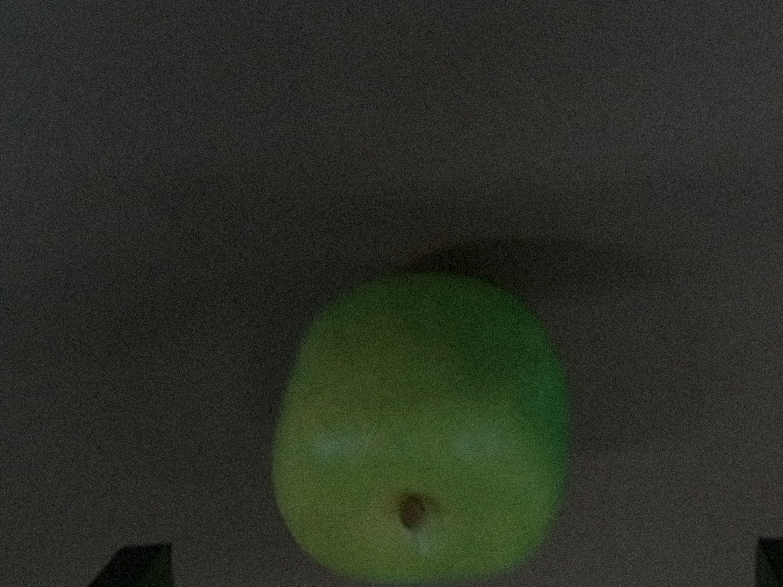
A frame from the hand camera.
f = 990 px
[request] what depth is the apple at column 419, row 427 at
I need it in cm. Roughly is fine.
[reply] 23 centimeters
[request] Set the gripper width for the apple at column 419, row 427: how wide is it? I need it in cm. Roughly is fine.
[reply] 8 centimeters
